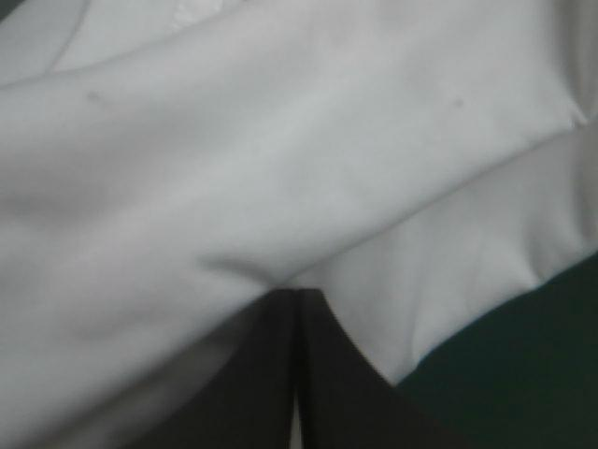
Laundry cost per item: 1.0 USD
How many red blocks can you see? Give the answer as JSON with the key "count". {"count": 0}
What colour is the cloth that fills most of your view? White or light grey
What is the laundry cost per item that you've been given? The laundry cost per item is 1.0 USD.
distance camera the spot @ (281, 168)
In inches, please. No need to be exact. 4 inches
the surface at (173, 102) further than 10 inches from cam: no
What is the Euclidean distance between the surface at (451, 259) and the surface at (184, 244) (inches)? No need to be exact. 3 inches
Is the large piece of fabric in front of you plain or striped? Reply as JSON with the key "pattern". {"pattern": "plain"}
